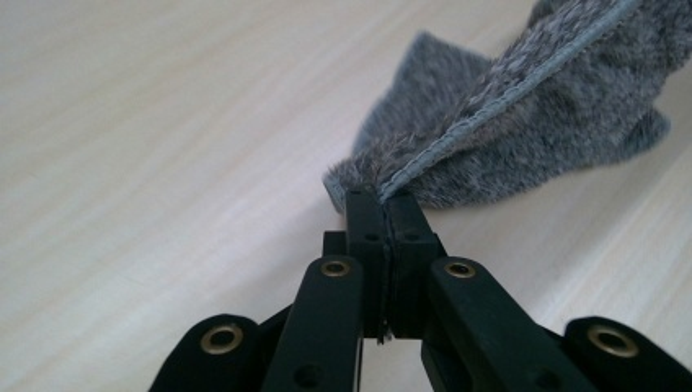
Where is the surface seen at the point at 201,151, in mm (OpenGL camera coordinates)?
(-94, 30, -231)

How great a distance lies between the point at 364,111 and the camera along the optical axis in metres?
0.24

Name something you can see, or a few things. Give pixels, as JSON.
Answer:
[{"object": "cloth", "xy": [523, 105]}]

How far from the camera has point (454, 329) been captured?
6.1 cm

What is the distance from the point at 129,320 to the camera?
0.18 metres

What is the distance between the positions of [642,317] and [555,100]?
0.12 metres

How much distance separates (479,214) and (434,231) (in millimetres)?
28

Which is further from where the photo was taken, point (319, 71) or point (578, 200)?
point (319, 71)

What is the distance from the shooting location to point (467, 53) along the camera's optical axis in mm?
257

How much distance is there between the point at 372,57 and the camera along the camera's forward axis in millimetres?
268

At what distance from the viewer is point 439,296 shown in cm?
6.7

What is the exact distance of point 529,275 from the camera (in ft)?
0.62

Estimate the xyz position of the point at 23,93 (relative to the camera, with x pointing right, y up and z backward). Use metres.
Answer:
(-0.235, 0.075, -0.256)

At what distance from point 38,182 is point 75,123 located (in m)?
0.05

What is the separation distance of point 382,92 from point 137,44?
0.649 ft

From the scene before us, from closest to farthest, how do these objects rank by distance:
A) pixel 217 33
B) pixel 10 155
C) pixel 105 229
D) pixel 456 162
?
pixel 456 162 < pixel 105 229 < pixel 10 155 < pixel 217 33

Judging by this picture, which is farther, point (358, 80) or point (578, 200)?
point (358, 80)

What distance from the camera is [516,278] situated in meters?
0.19
